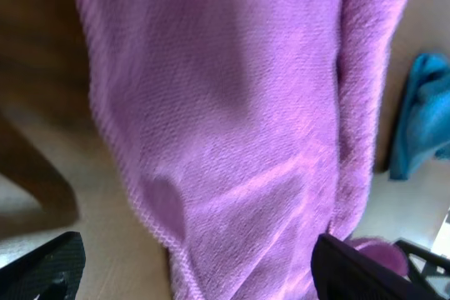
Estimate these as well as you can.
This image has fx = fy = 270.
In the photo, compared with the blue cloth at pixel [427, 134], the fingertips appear lower.
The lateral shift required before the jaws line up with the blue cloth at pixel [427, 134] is 215 millimeters right.
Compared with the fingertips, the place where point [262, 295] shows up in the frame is lower.
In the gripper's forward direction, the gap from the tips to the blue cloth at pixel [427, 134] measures 159 millimeters.
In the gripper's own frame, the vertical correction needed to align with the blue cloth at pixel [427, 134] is 24 millimeters down.
